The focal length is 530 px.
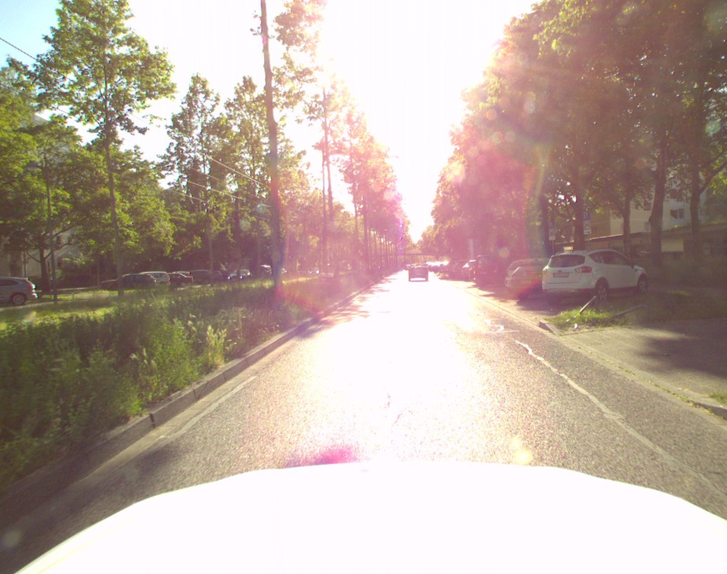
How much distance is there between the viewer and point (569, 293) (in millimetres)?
15625

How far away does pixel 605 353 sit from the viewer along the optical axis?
27.8ft

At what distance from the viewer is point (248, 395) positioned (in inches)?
257

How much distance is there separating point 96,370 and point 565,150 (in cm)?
3157

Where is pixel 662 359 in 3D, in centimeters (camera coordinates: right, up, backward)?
(440, -105, -758)

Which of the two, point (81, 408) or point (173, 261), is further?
point (173, 261)

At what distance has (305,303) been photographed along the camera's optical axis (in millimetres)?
16933

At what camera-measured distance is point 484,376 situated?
7093 mm

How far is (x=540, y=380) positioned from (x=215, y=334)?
468cm

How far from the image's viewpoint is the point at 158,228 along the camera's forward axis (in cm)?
5836

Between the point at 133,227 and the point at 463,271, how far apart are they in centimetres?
3263

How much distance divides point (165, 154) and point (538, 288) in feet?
105

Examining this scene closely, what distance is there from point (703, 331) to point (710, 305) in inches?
141

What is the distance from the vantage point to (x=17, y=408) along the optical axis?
4191 millimetres

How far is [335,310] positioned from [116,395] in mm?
12922

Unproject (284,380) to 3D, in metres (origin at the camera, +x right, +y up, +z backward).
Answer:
(-1.02, -1.21, -7.20)

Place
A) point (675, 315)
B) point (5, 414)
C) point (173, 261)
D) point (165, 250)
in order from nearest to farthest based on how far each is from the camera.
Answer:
1. point (5, 414)
2. point (675, 315)
3. point (165, 250)
4. point (173, 261)

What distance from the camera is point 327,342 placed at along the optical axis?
1039 centimetres

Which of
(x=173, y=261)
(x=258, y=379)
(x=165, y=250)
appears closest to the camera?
(x=258, y=379)

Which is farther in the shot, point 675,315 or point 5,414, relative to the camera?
point 675,315

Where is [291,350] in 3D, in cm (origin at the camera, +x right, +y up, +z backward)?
(-125, -109, -970)

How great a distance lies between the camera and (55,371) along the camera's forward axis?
220 inches
